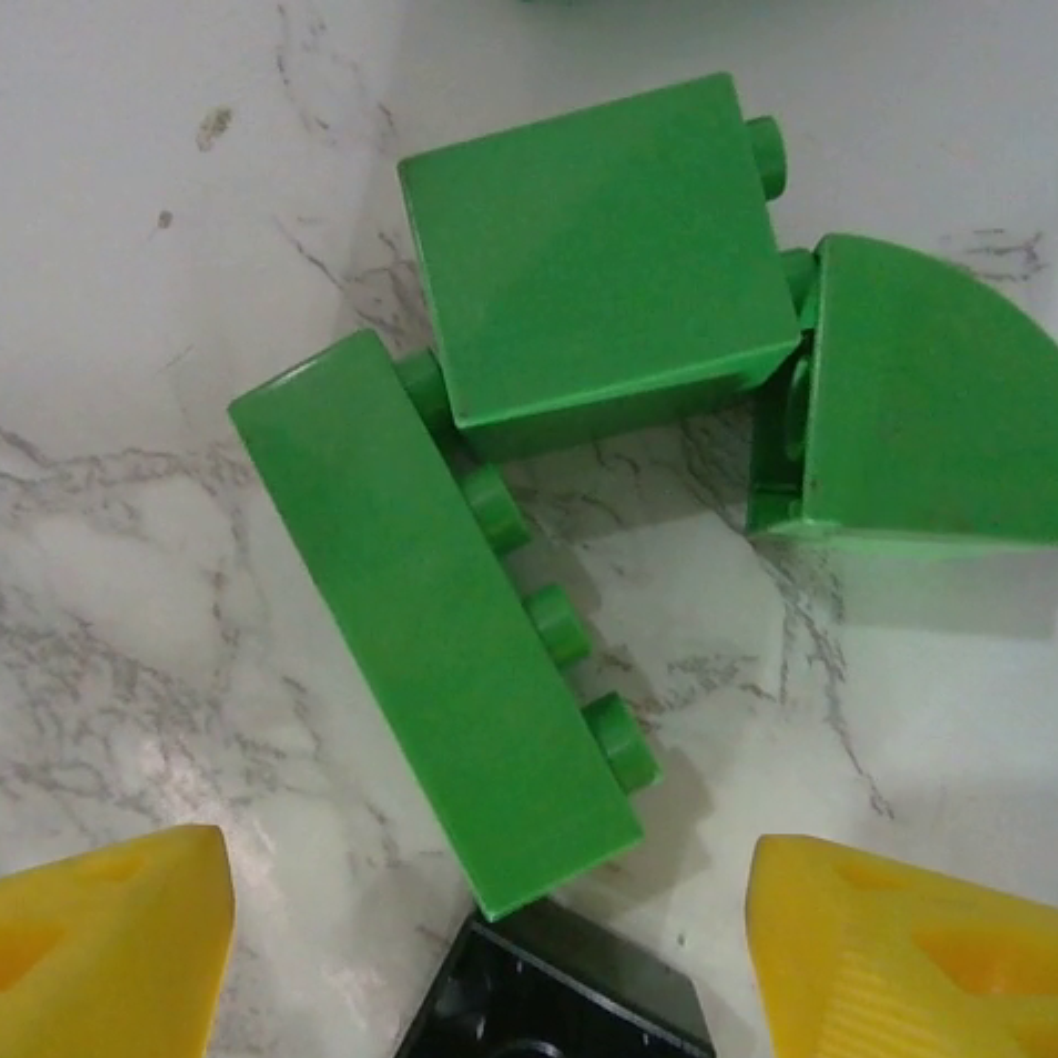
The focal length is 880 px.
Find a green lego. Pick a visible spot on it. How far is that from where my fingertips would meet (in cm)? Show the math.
Where the fingertips would meet: at (490, 876), depth ≈ 9.3 cm
Green lego: at (526, 775), depth ≈ 9.3 cm
Ahead = object depth - fingertip depth = 9.3 - 9.3 = 0.0 cm
Right of the fingertips ≈ 0.4 cm
Down from the fingertips ≈ -1.1 cm
Straight-line distance = √(ahead² + right² + down²) = √(0.0² + 0.4² + (-1.1)²) = 1.2 cm
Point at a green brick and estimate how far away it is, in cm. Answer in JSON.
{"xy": [926, 422], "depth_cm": 9.1}
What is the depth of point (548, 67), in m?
0.129
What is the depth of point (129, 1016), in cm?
7.0
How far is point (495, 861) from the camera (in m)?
0.092
